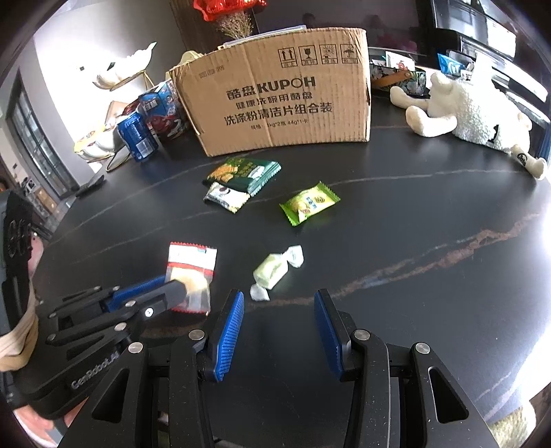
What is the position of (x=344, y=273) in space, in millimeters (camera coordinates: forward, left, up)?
(149, -48, -26)

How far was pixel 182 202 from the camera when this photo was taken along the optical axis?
24.4cm

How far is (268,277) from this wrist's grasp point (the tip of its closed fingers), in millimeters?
22

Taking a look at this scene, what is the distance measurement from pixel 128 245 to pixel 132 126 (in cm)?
27.4

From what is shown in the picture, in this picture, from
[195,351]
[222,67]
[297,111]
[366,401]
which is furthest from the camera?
[297,111]

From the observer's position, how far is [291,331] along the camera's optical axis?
0.132 m

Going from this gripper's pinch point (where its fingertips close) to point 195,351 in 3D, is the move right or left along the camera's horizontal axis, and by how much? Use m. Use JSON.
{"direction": "left", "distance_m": 0.033}

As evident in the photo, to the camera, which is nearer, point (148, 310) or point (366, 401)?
point (366, 401)

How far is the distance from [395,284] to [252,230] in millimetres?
129

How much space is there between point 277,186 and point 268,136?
0.086 metres

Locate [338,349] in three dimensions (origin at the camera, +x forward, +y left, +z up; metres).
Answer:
(0.071, -0.023, -0.043)

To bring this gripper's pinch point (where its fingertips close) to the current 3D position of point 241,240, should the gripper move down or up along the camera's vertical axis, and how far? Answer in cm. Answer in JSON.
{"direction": "up", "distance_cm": 3.4}

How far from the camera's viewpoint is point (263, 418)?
0.323 feet

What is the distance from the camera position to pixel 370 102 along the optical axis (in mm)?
192

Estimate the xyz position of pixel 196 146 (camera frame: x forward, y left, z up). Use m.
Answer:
(0.340, 0.150, 0.164)

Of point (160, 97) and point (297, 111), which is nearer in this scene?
point (297, 111)

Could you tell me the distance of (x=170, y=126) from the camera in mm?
385

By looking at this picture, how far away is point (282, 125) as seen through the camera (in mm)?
239

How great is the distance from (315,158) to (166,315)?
23.0 cm

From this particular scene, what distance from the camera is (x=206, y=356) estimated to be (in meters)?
0.069

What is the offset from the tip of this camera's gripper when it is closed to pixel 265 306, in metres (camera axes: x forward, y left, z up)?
(0.017, 0.011, -0.013)

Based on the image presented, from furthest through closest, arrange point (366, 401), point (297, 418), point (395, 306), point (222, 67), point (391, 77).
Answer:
point (391, 77) → point (222, 67) → point (395, 306) → point (297, 418) → point (366, 401)

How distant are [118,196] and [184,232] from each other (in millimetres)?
244

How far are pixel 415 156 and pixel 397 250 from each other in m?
0.149

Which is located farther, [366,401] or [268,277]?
[268,277]

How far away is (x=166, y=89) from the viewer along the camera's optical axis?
12.71 inches

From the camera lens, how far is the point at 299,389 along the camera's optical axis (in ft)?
0.353
